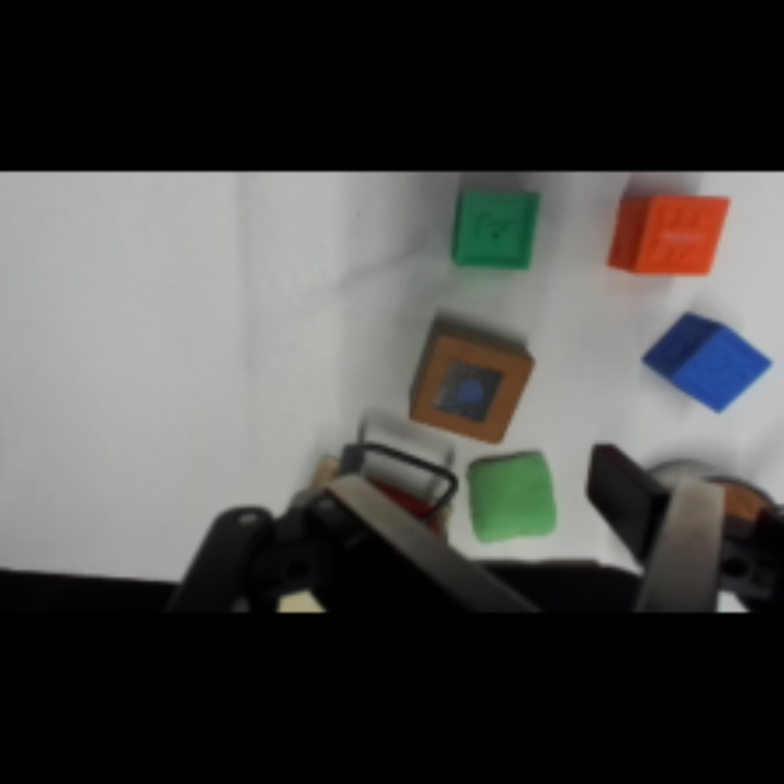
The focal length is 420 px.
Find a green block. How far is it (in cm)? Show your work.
Pixel: (491, 229)
Opposite edges: (456, 231), (533, 231)
Size in pixels = 533 - 456 = 77 px
Real size ≈ 5.7 cm
Distance = focal length * real size / size in pixels = 420 * 5.7 / 77 = 31.1 cm
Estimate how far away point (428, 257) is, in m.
0.38
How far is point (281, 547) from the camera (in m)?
0.10
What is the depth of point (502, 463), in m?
0.43
